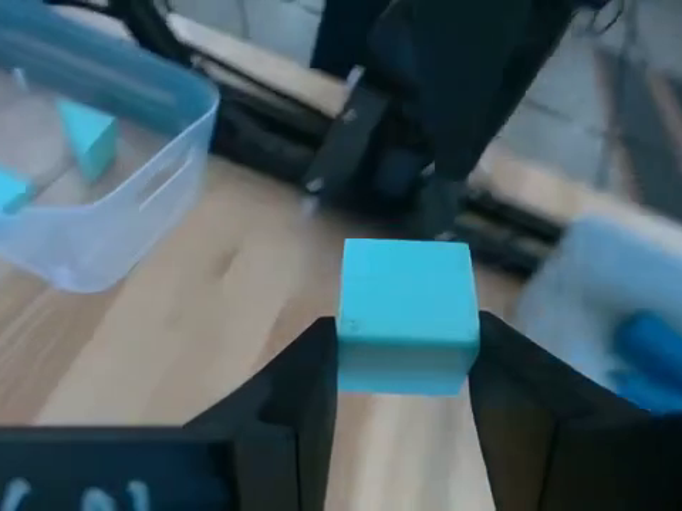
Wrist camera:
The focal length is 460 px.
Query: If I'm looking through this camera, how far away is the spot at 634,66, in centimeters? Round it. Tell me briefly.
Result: From where the picture was taken, the spot at 634,66 is about 341 centimeters away.
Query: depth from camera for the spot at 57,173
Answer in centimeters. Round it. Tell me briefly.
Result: The spot at 57,173 sits 32 centimeters from the camera.
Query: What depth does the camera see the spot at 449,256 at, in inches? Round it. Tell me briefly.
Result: The estimated depth of the spot at 449,256 from the camera is 4 inches.
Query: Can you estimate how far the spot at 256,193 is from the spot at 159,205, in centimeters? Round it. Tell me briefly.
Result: As the crow flies, the spot at 159,205 to the spot at 256,193 is 9 centimeters.
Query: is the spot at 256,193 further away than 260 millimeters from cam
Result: Yes.
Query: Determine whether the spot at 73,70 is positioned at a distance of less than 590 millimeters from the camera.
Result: Yes.
